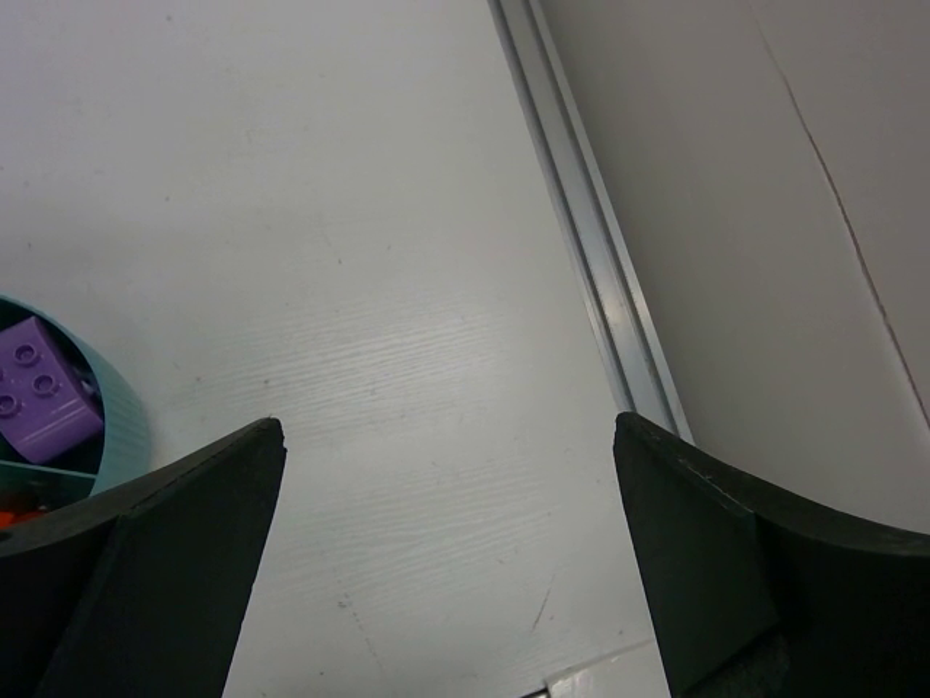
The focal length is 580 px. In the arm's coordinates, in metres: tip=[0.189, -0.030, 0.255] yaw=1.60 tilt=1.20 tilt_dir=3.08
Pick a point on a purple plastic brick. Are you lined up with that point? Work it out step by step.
Purple plastic brick: at (50, 413)
Where the gripper would land, going straight down: (381, 498)
Error right in the picture ~ -0.152 m
Error up in the picture ~ 0.025 m
Picture right, in the arm's axes = (cos(yaw), sin(yaw)) = (cos(1.60), sin(1.60)) = (-0.029, 1.000)
Picture up, in the arm's axes = (-sin(yaw), cos(yaw)) = (-1.000, -0.029)
Move = error right * picture right + error up * picture up = -0.152 * (-0.029, 1.000) + 0.025 * (-1.000, -0.029) = (-0.021, -0.153) m
New position = tip + move = (0.189, -0.030) + (-0.021, -0.153) = (0.168, -0.183) m
Length of the move = sqrt((-0.021)**2 + (-0.153)**2) = 0.154 m
Lined up (within 0.02 m)? 0.154 >= 0.02, so no
